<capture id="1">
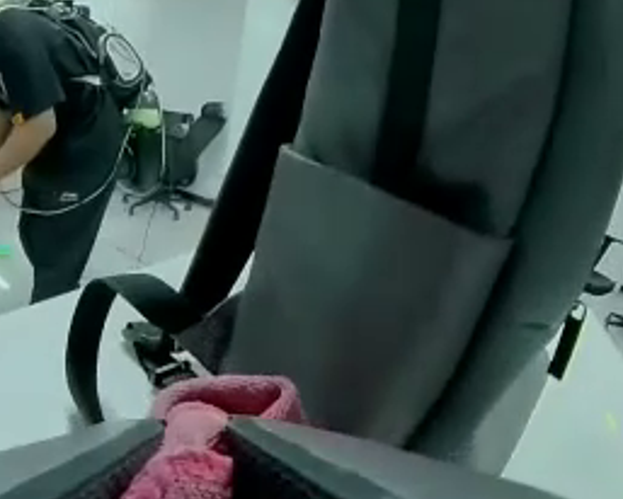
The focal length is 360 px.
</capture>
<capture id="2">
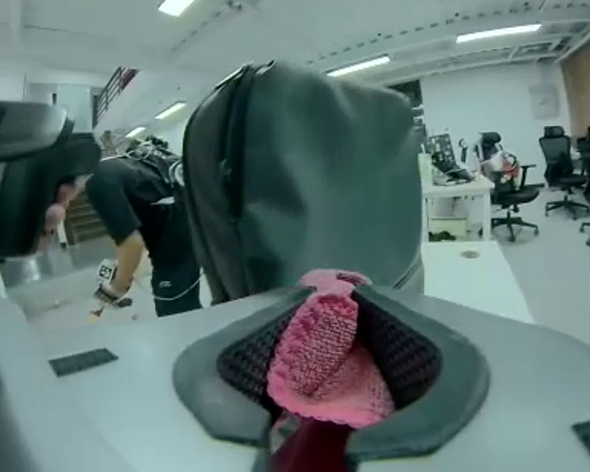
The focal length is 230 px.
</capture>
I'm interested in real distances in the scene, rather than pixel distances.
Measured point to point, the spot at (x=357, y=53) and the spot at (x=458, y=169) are 2.9 m apart.
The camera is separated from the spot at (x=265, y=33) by 2.4 m.
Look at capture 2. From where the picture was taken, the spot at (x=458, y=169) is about 1.4 m away.
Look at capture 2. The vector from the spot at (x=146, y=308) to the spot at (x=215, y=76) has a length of 3.7 m.
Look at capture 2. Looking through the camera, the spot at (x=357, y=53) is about 2.9 m away.
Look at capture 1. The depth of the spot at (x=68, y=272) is 1.1 m.
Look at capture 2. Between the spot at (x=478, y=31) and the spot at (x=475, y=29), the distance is 0.4 m.
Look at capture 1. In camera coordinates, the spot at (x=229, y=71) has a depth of 3.2 m.
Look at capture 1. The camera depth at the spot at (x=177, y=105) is 3.4 m.
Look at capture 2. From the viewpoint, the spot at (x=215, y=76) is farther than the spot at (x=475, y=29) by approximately 1.6 m.
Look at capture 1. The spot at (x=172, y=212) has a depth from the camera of 3.2 m.
